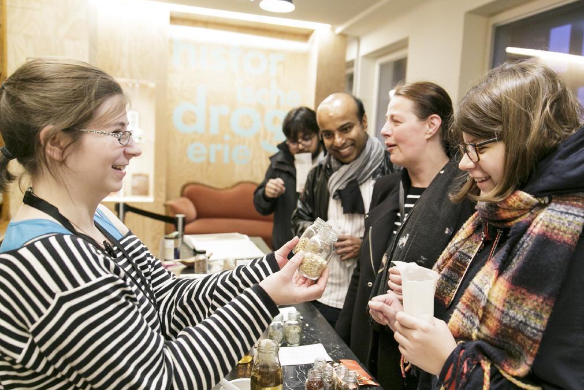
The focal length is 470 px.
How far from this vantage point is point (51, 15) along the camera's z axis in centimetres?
348

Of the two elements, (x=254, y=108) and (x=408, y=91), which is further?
(x=254, y=108)

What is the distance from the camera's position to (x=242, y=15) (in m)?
5.92

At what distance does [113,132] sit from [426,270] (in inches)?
30.1

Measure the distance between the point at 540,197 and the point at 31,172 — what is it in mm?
1091

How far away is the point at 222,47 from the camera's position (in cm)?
637

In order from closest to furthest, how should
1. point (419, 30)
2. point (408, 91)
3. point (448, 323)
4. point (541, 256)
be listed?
point (541, 256) < point (448, 323) < point (408, 91) < point (419, 30)

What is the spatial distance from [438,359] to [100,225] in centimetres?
86

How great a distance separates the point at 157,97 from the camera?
590 cm

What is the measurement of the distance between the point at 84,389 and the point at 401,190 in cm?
144

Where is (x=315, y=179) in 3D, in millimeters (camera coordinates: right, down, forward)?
(147, -90, 2872)

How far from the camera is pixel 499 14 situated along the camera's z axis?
12.5 ft

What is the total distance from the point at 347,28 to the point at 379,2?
115cm

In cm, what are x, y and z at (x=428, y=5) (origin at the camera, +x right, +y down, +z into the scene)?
(130, -179, 447)

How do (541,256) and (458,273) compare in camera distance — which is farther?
(458,273)

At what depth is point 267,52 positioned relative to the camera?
21.4 feet

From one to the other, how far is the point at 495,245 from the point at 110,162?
3.06ft

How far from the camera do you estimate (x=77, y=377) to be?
2.89 ft

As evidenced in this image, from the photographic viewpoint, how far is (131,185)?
6.06 meters

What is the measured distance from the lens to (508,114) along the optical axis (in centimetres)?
106

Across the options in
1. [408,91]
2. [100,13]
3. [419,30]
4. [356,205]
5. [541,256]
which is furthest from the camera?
[100,13]

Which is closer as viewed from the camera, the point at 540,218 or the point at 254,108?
the point at 540,218

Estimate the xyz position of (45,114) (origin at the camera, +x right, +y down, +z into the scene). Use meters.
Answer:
(-0.50, -0.16, 0.99)
